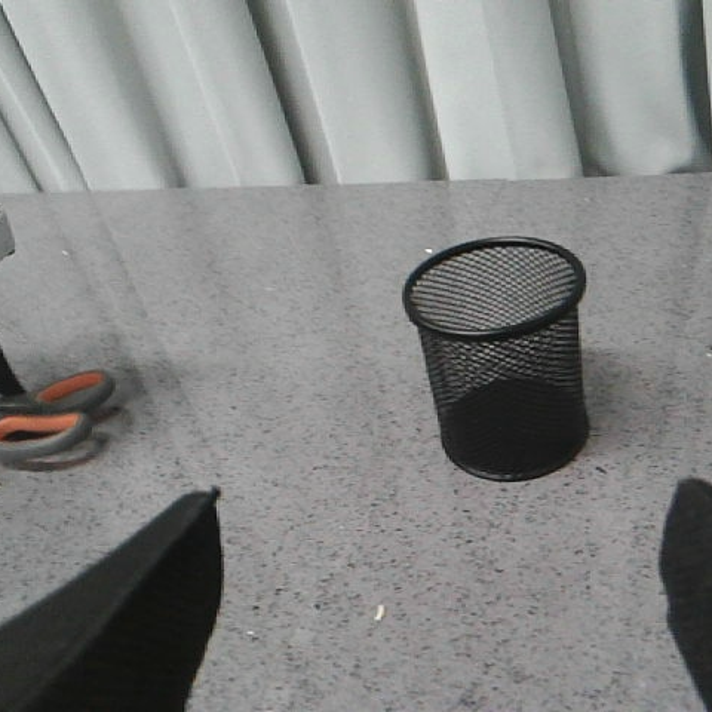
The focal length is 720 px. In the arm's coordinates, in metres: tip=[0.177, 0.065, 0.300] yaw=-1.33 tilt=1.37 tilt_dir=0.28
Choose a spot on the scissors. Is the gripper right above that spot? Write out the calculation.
Scissors: at (24, 426)
Spot straight below the gripper: below the image
Offset right in the image ~ -0.283 m
Offset up in the image ~ 0.266 m
Image right, in the arm's axes = (cos(yaw), sin(yaw)) = (cos(-1.33), sin(-1.33)) = (0.238, -0.971)
Image up, in the arm's axes = (-sin(yaw), cos(yaw)) = (0.971, 0.238)
Move = offset right * image right + offset up * image up = -0.283 * (0.238, -0.971) + 0.266 * (0.971, 0.238) = (0.191, 0.338) m
Goal = tip + move = (0.177, 0.065) + (0.191, 0.338) = (0.368, 0.403) m
Length of the move = sqrt(0.191**2 + 0.338**2) = 0.388 m
Lined up (within 0.02 m)? 0.388 >= 0.02, so no
